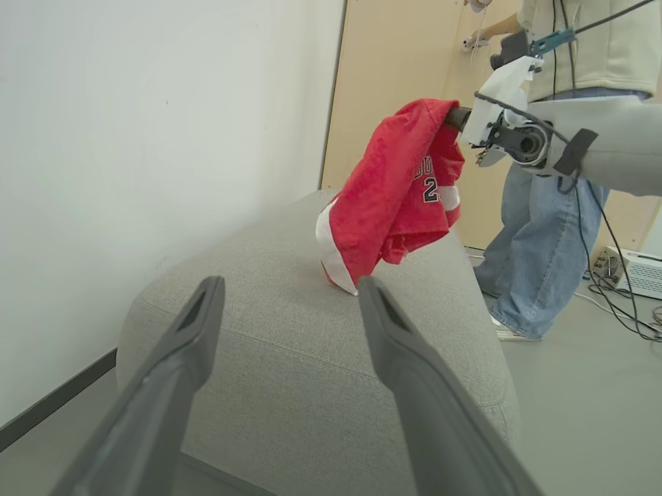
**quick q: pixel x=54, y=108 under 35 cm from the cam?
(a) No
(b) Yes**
(a) No

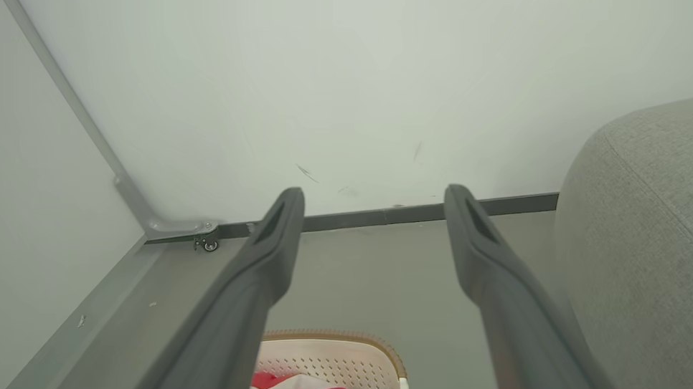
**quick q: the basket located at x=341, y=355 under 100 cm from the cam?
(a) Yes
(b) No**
(a) Yes

